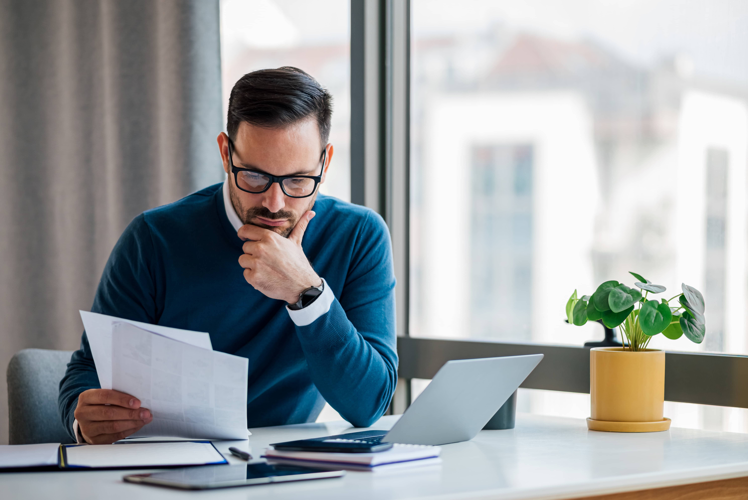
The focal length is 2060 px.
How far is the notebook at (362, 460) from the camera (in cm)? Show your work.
Opposite edges: (266, 461), (438, 455)
Real size across the line of sight ≈ 22.6 cm
Size in the image = √((438 − 266)² + (461 − 455)²) = 172 px
Distance = focal length × real size ÷ size in the image = 2060 × 22.6 ÷ 172 = 270.7 cm
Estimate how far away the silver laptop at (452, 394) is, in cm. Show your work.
Opposite edges: (383, 440), (542, 355)
Real size across the line of sight ≈ 24.4 cm
Size in the image = √((542 − 383)² + (440 − 355)²) = 180 px
Distance = focal length × real size ÷ size in the image = 2060 × 24.4 ÷ 180 = 279.2 cm
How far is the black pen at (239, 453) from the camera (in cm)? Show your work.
Opposite edges: (228, 448), (252, 458)
Real size across the line of sight ≈ 3.5 cm
Size in the image = √((252 − 228)² + (458 − 448)²) = 26 px
Distance = focal length × real size ÷ size in the image = 2060 × 3.5 ÷ 26 = 277.3 cm
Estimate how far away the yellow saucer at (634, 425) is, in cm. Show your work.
Opposite edges: (587, 425), (670, 424)
Real size across the line of sight ≈ 12.0 cm
Size in the image = √((670 − 587)² + (425 − 424)²) = 83 px
Distance = focal length × real size ÷ size in the image = 2060 × 12.0 ÷ 83 = 297.8 cm
